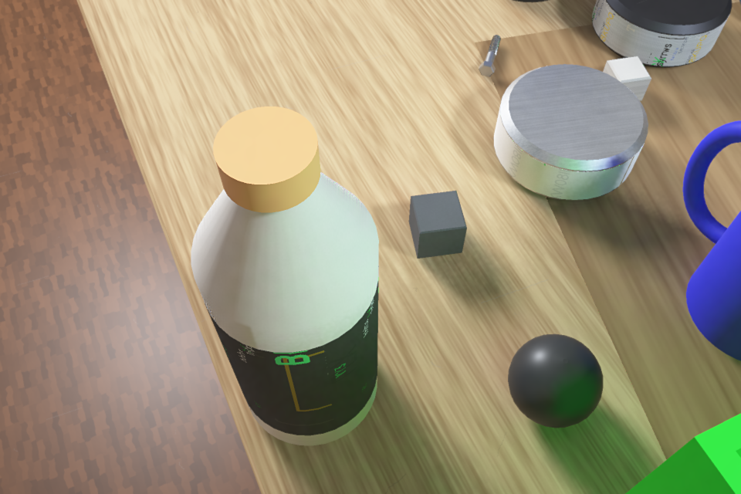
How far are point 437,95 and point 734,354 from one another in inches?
9.22

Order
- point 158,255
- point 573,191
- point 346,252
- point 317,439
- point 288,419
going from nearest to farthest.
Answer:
point 346,252, point 288,419, point 317,439, point 573,191, point 158,255

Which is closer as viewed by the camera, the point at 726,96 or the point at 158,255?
the point at 726,96

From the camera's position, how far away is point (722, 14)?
1.451 ft

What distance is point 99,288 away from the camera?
1354 millimetres

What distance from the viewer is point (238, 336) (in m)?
0.23

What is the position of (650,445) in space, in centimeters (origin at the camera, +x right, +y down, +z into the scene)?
(13.2, 9.4, 32.2)

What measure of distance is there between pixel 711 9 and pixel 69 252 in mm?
1284

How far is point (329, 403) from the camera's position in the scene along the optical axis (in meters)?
0.28

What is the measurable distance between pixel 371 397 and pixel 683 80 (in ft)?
1.01

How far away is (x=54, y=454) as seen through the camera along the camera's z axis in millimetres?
1171

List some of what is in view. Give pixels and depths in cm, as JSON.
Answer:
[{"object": "can", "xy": [569, 132], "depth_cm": 38.5}, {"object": "cube", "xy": [437, 224], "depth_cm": 36.2}]

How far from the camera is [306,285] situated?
21.6cm

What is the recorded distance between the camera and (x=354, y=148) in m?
0.43

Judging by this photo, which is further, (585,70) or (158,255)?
(158,255)

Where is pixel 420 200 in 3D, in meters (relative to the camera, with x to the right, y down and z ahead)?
(0.027, -0.025, 0.371)

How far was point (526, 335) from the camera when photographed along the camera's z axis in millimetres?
354

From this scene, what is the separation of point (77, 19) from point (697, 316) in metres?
1.85
